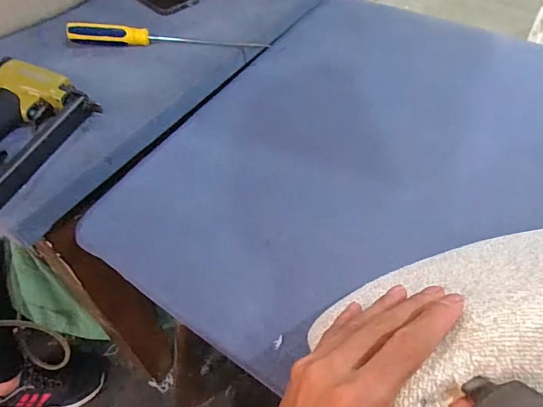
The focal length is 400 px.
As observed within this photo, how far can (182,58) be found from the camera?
1.929ft

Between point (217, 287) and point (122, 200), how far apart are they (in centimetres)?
15.9

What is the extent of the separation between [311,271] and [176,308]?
0.144 metres

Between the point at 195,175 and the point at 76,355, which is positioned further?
the point at 76,355

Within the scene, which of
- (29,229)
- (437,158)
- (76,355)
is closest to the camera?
(29,229)

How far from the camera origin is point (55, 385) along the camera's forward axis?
99.7cm

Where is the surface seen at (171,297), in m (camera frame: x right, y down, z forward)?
(-0.102, 0.096, 0.406)

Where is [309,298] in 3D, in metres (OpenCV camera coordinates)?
(0.039, 0.097, 0.405)

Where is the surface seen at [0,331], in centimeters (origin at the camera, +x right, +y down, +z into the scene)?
(-72.3, 34.1, 106.0)

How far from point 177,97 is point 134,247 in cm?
22.5

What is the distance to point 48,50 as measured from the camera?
566mm

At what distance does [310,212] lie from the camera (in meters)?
0.475

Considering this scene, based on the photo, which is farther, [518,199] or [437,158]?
[437,158]

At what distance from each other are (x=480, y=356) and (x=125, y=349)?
1037mm

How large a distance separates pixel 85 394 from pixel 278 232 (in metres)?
0.885

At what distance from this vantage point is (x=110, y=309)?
1038 mm

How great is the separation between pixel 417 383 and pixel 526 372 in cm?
5.7

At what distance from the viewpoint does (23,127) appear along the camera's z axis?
1.509ft

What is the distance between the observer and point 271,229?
0.458 metres

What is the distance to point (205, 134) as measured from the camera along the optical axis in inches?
21.05

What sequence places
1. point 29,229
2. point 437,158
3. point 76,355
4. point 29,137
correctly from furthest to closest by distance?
1. point 76,355
2. point 437,158
3. point 29,137
4. point 29,229

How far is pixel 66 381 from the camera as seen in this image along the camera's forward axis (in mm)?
1015
